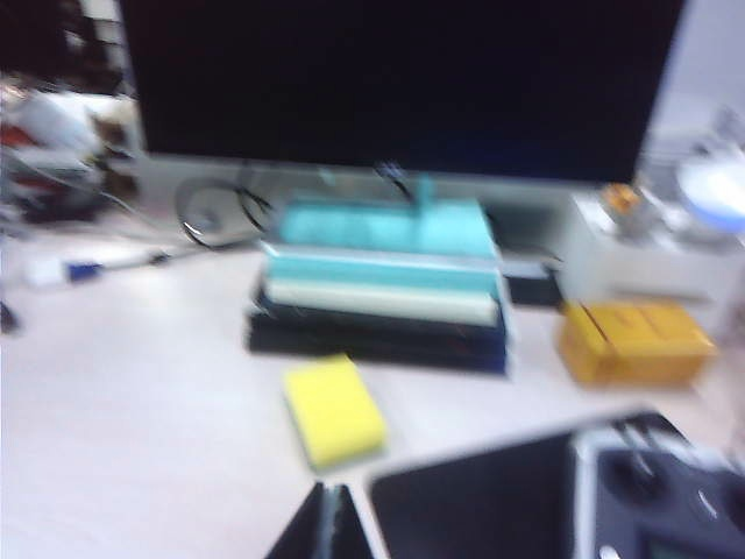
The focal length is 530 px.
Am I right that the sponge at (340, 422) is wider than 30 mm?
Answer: yes
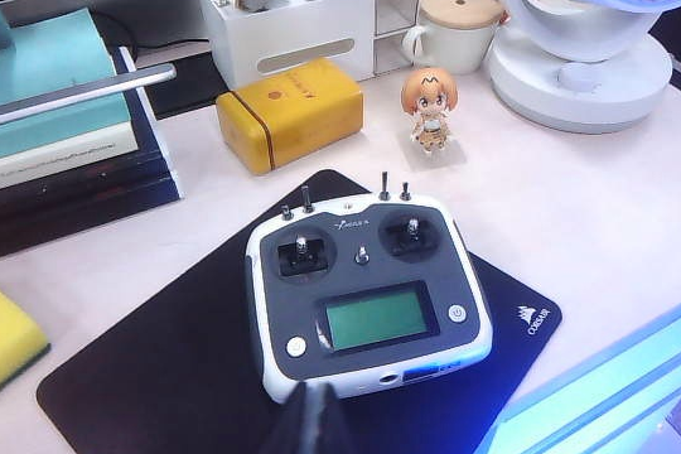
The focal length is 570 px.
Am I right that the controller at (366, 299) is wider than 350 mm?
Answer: no
